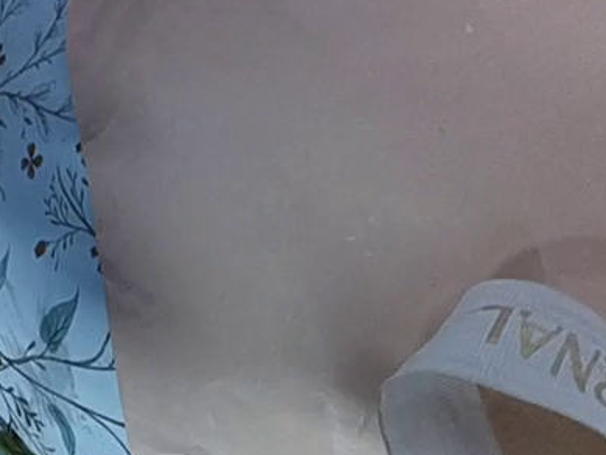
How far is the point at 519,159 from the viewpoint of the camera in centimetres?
11.7

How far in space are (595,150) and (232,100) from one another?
0.322 ft

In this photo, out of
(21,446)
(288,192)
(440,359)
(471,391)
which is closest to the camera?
(440,359)

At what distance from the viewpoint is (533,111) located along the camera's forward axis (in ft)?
0.378

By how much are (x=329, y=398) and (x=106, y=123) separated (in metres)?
0.116

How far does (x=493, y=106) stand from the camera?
0.391ft

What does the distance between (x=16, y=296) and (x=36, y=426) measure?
0.055 metres

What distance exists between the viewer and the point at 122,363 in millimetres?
168

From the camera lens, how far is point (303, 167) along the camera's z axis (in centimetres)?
14.0

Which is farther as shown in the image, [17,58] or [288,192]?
[17,58]

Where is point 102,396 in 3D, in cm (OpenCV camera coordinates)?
(-7.2, 6.0, 17.4)

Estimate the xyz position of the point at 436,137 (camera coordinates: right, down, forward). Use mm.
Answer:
(32, -22, 125)

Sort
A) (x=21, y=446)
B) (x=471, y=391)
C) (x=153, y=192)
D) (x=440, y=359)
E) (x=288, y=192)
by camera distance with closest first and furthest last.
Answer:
(x=440, y=359) → (x=471, y=391) → (x=288, y=192) → (x=153, y=192) → (x=21, y=446)

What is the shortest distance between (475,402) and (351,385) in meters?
0.033

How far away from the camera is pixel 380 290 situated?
0.131 m

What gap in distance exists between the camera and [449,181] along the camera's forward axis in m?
0.124

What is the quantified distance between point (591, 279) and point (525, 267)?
16mm

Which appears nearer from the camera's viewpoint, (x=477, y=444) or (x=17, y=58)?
(x=477, y=444)

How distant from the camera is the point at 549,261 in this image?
0.374 ft

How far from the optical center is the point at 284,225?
0.142 meters

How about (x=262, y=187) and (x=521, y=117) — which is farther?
(x=262, y=187)

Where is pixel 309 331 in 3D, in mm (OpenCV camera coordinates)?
(2, 27, 139)

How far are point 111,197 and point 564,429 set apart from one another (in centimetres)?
15.2
